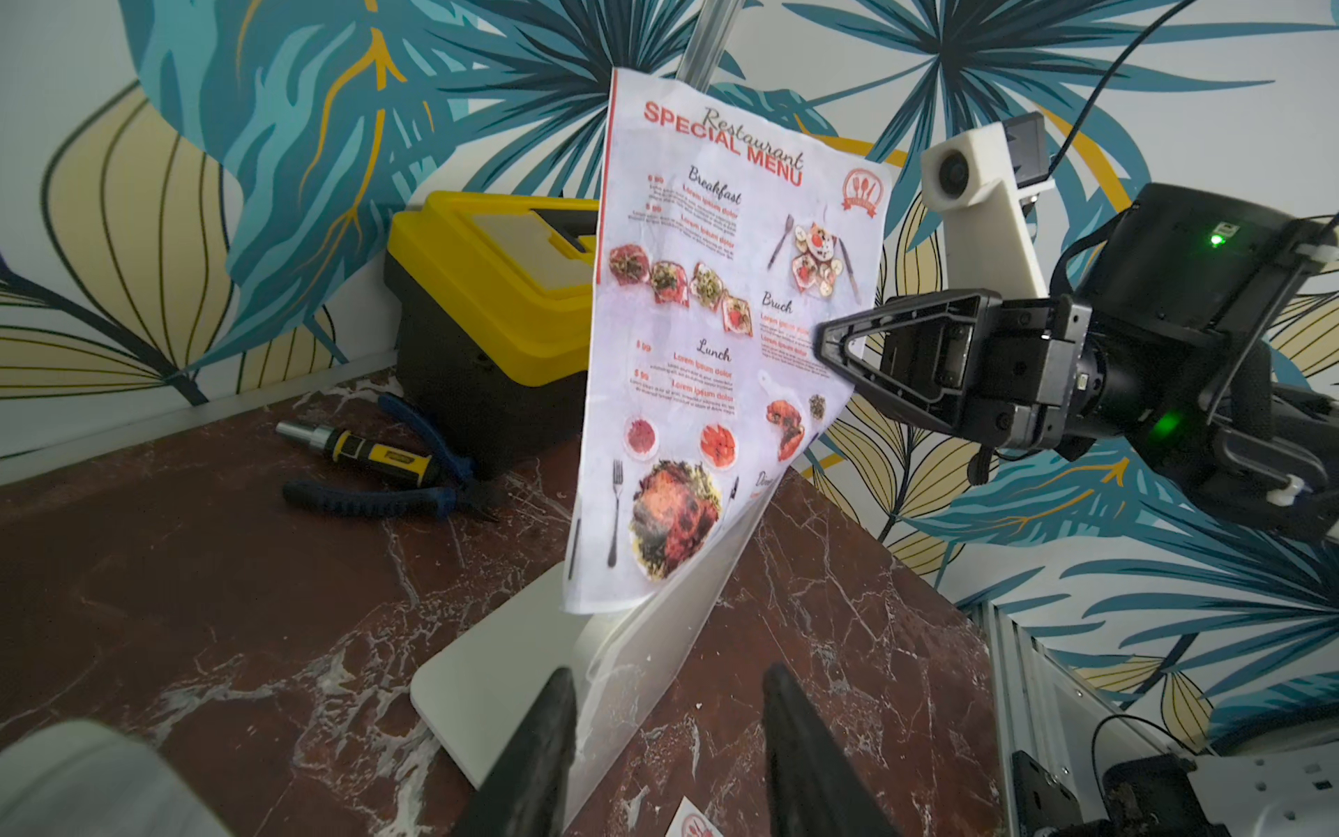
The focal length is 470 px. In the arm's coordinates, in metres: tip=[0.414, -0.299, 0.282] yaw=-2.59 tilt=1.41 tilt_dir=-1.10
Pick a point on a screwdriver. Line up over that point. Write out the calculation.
Screwdriver: at (402, 466)
Where the gripper would land: below the picture
Error right in the picture ≈ -0.121 m
Error up in the picture ≈ 0.228 m
Picture right, in the arm's axes = (cos(yaw), sin(yaw)) = (cos(-2.59), sin(-2.59)) = (-0.852, -0.524)
Picture up, in the arm's axes = (-sin(yaw), cos(yaw)) = (0.524, -0.852)
Move = error right × picture right + error up × picture up = -0.121 × (-0.852, -0.524) + 0.228 × (0.524, -0.852) = (0.223, -0.131) m
Target = tip + move = (0.414, -0.299) + (0.223, -0.131) = (0.637, -0.430) m
Distance to move = √(0.223² + (-0.131)²) = 0.259 m
Lined up before the move (within 0.02 m)? 0.259 ≥ 0.02, so no
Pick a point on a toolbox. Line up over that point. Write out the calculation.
Toolbox: at (490, 259)
Where the gripper would land: below the picture
Error right in the picture ≈ -0.105 m
Error up in the picture ≈ 0.282 m
Picture right, in the arm's axes = (cos(yaw), sin(yaw)) = (cos(-2.59), sin(-2.59)) = (-0.852, -0.524)
Picture up, in the arm's axes = (-sin(yaw), cos(yaw)) = (0.524, -0.852)
Move = error right × picture right + error up × picture up = -0.105 × (-0.852, -0.524) + 0.282 × (0.524, -0.852) = (0.237, -0.185) m
Target = tip + move = (0.414, -0.299) + (0.237, -0.185) = (0.651, -0.484) m
Distance to move = √(0.237² + (-0.185)²) = 0.301 m
Lined up before the move (within 0.02 m)? 0.301 ≥ 0.02, so no
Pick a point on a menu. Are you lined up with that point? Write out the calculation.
Menu: at (741, 216)
Where the gripper would land: below the picture
Error right in the picture ≈ 0.008 m
Error up in the picture ≈ 0.157 m
Picture right, in the arm's axes = (cos(yaw), sin(yaw)) = (cos(-2.59), sin(-2.59)) = (-0.852, -0.524)
Picture up, in the arm's axes = (-sin(yaw), cos(yaw)) = (0.524, -0.852)
Move = error right × picture right + error up × picture up = 0.008 × (-0.852, -0.524) + 0.157 × (0.524, -0.852) = (0.075, -0.138) m
Target = tip + move = (0.414, -0.299) + (0.075, -0.138) = (0.489, -0.437) m
Distance to move = √(0.075² + (-0.138)²) = 0.157 m
Lined up (within 0.02 m)? 0.157 ≥ 0.02, so no
